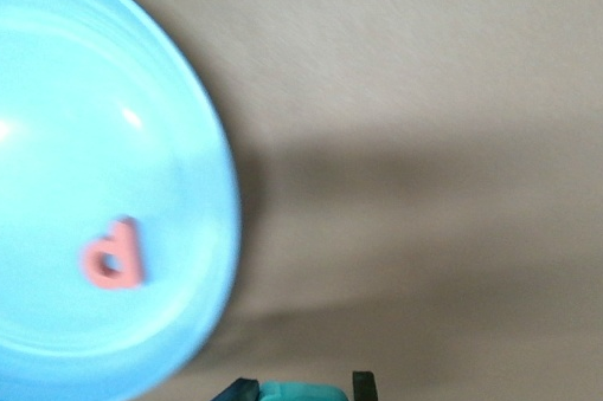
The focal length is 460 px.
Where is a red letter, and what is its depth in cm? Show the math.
Location: (121, 244)
Edges: (82, 260), (138, 251)
Size in the image = sqrt((138 - 82)^2 + (260 - 251)^2) = 57 px
Physical size ≈ 2.5 cm
Depth = focal length * physical size / size in the image = 460 * 2.5 / 57 = 20.2 cm
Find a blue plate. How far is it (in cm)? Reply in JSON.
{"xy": [95, 222], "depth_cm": 20.3}
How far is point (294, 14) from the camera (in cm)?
18.1
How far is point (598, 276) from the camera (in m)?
0.20
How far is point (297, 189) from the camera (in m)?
0.20
